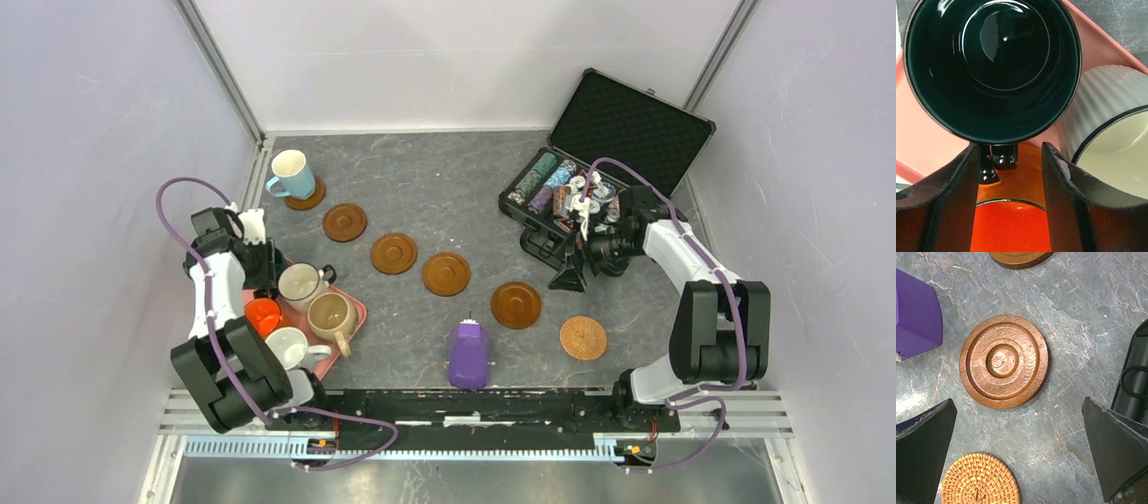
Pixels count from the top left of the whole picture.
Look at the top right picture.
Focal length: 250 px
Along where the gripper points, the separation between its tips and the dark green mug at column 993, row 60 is 5.3 cm.
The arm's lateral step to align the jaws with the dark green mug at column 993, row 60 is 1.1 cm left.
